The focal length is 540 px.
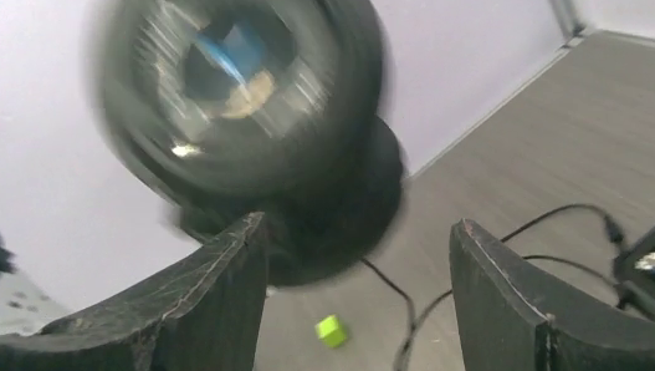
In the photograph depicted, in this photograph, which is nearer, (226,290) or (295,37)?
(226,290)

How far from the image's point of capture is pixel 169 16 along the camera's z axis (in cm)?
16.7

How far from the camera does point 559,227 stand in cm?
59.5

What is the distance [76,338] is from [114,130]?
4.56 inches

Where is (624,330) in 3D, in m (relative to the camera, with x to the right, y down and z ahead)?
(0.039, 0.019, 0.068)

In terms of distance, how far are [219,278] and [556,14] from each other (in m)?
0.924

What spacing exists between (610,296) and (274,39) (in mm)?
468

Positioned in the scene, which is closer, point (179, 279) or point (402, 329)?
point (179, 279)

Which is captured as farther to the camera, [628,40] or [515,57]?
[515,57]

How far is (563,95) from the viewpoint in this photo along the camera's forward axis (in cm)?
75.0

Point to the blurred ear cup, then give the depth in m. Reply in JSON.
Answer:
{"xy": [246, 84], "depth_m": 0.168}

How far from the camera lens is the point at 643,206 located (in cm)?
54.8

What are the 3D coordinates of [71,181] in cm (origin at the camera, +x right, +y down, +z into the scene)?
(-35.0, -0.7, 76.4)

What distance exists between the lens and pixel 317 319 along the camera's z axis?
72.8cm

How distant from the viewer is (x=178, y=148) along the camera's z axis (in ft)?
0.551

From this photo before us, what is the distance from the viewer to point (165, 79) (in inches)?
6.63

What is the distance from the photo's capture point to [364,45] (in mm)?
170

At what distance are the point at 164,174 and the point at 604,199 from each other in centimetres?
55.0
